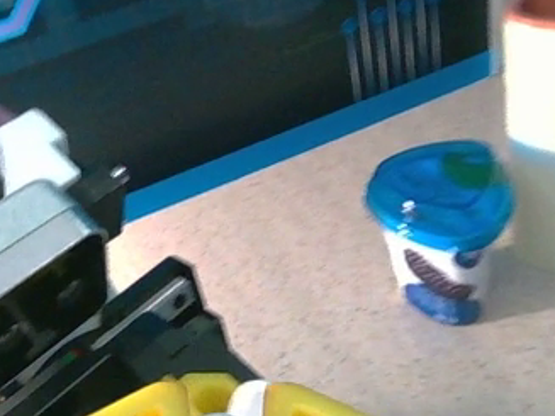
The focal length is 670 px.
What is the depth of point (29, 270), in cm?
14.9
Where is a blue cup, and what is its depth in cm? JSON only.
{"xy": [440, 228], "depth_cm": 42.3}
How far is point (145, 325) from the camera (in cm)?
20.6
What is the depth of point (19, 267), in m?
0.149
